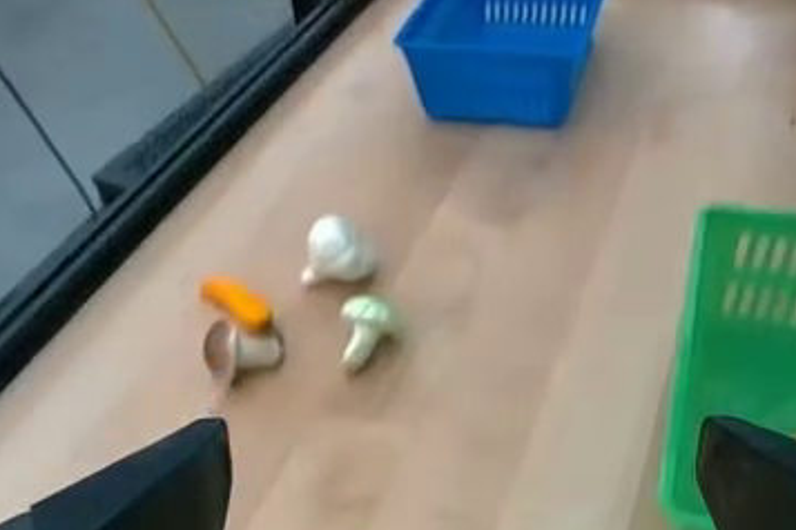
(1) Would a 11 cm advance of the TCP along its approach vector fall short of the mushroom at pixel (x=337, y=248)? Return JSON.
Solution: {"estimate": true}
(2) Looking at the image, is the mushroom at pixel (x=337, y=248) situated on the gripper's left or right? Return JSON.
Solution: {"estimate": "left"}
